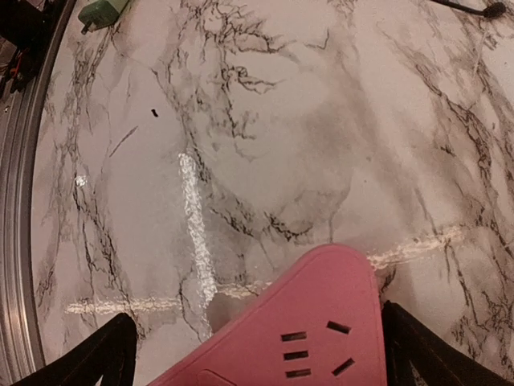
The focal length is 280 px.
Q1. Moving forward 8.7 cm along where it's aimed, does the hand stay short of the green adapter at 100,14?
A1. yes

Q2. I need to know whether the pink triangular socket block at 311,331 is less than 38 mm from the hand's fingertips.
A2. yes

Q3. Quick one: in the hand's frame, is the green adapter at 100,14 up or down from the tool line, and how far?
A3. up: 15.1 cm

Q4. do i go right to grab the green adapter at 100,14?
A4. no

